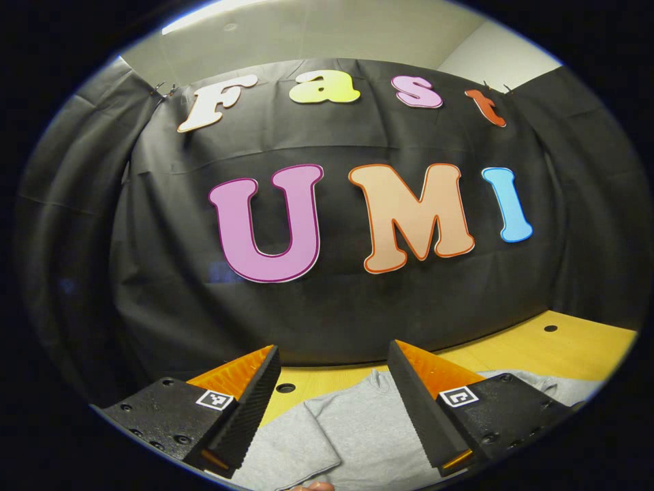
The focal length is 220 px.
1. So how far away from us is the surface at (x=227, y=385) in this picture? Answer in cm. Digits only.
7.7
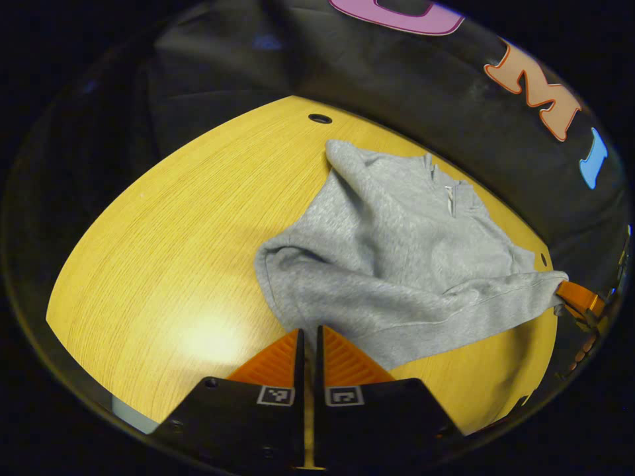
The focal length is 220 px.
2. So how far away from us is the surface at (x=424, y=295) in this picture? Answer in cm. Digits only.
16.3
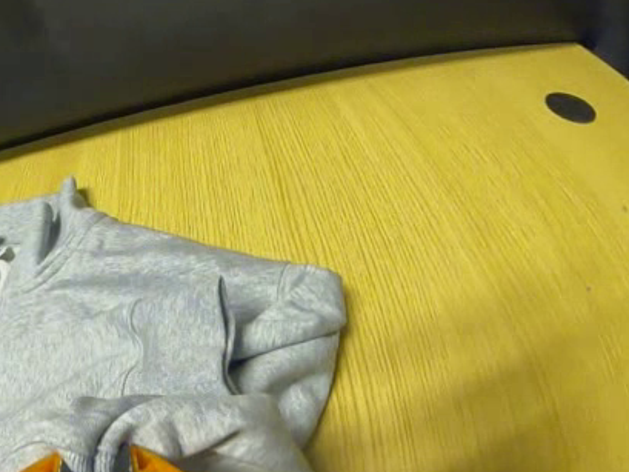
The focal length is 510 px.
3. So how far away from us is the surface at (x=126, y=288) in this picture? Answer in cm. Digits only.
29.8
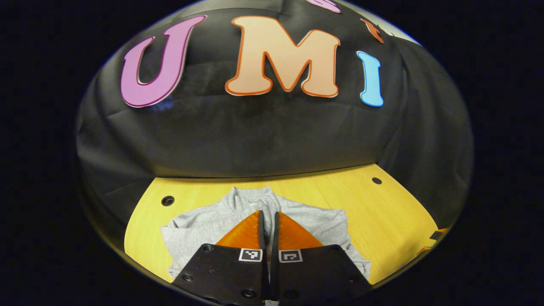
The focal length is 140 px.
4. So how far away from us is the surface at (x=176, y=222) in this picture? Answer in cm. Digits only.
24.8
